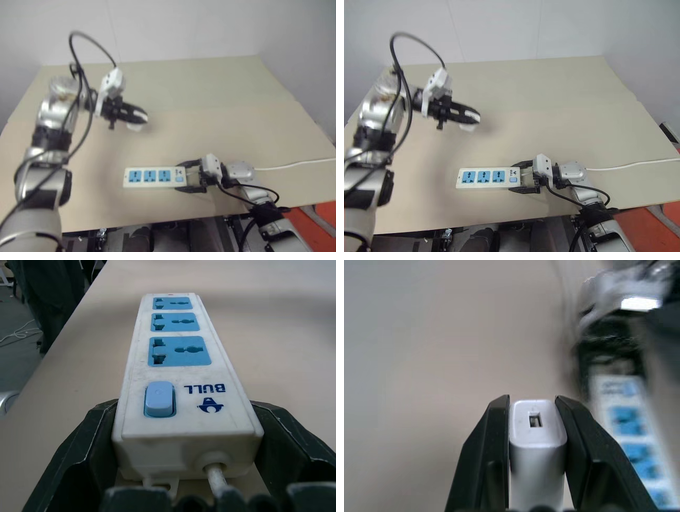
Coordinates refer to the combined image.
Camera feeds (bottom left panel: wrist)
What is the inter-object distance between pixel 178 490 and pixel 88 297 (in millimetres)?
291

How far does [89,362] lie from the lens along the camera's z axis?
6.70 inches

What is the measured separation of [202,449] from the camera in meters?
0.07

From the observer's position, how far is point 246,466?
0.08m

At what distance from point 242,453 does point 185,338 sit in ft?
0.24

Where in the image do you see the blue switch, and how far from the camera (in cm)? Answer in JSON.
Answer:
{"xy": [159, 400], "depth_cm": 7.5}

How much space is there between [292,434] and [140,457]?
49 millimetres

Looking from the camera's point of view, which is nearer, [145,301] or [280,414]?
[280,414]

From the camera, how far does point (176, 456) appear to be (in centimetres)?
7.3

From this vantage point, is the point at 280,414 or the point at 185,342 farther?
the point at 185,342

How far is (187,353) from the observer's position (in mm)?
109

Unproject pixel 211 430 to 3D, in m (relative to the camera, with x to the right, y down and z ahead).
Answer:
(0.016, 0.015, 0.070)

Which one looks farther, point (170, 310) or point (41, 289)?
point (41, 289)

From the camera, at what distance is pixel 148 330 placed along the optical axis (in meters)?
0.13

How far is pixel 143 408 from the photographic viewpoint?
0.08 m

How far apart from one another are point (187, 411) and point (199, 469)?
0.87 inches

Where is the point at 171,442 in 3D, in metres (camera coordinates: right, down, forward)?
(0.002, 0.019, 0.070)

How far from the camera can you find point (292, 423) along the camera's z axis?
67mm
